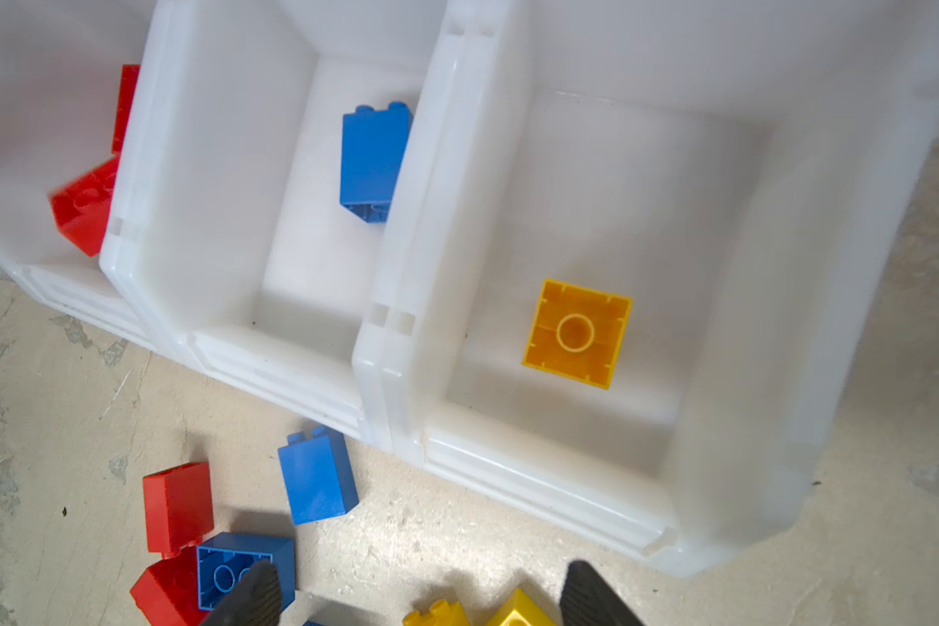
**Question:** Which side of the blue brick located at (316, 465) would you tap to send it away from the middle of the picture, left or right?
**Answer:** right

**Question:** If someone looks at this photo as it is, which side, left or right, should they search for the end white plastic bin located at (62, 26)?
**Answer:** left

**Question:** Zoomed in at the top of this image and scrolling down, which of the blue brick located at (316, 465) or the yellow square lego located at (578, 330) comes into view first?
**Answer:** the yellow square lego

